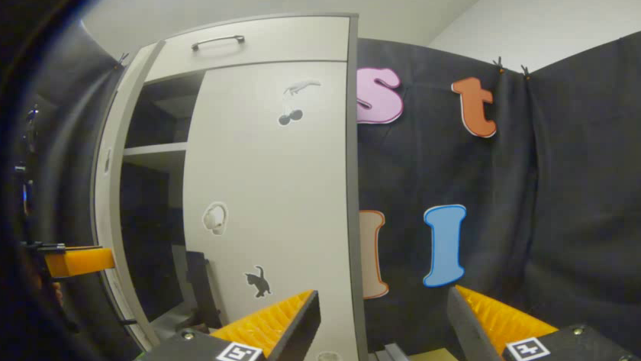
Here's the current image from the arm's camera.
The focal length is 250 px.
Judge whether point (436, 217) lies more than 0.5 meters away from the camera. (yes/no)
yes
